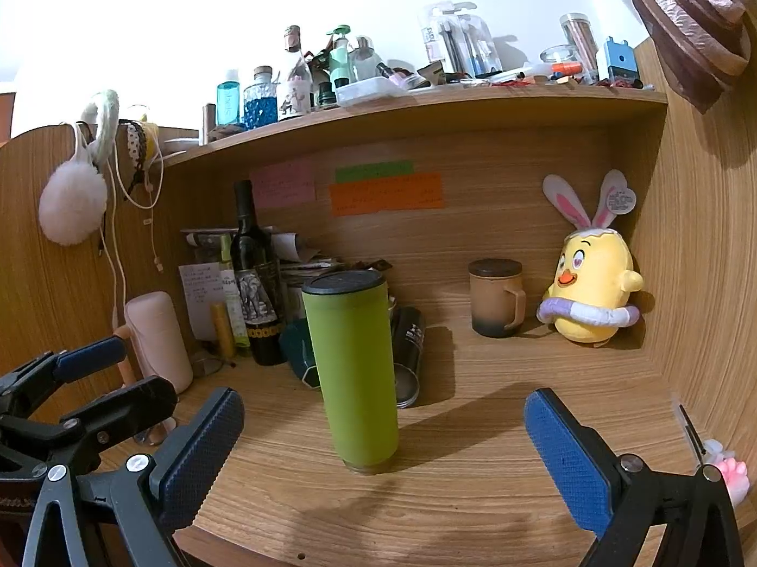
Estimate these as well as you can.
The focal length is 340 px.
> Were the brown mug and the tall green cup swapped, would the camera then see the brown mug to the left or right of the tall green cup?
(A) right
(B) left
B
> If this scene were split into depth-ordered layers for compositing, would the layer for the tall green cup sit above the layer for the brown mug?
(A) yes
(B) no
A
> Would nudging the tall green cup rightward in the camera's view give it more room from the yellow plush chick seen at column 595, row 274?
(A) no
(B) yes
A
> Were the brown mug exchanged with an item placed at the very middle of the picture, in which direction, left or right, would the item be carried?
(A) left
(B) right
B
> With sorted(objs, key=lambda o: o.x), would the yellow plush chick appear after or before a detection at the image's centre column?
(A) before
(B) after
B
